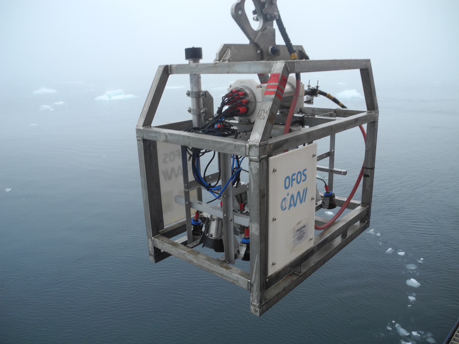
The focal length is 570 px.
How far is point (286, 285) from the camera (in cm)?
322.4
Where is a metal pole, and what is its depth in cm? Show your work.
Position in the image: (227, 208)
Edge pixels: (225, 154), (230, 263)
Apparent size = sqrt((230 - 225)^2 + (263 - 154)^2) = 109 px
Actual size ≈ 63.4 cm
Distance = focal length * actual size / apparent size = 570 * 63.4 / 109 = 331.5 cm
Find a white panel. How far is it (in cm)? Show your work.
Position in the image: (290, 205)
Edge pixels: (283, 267), (298, 148)
Apparent size = sqrt((298 - 283)^2 + (267 - 148)^2) = 120 px
Actual size ≈ 66.0 cm
Distance = focal length * actual size / apparent size = 570 * 66.0 / 120 = 313.5 cm
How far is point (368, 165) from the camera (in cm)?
394.0
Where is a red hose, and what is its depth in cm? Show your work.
Position in the image: (350, 196)
Edge pixels: (322, 229), (366, 134)
Apparent size = sqrt((366 - 322)^2 + (229 - 134)^2) = 105 px
Actual size ≈ 71.3 cm
Distance = focal length * actual size / apparent size = 570 * 71.3 / 105 = 387.1 cm
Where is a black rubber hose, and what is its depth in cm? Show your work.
Position in the image: (285, 36)
Edge pixels: (277, 18), (292, 59)
Apparent size = sqrt((292 - 277)^2 + (59 - 18)^2) = 44 px
Actual size ≈ 27.6 cm
Distance = focal length * actual size / apparent size = 570 * 27.6 / 44 = 357.5 cm
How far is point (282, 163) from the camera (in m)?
2.980
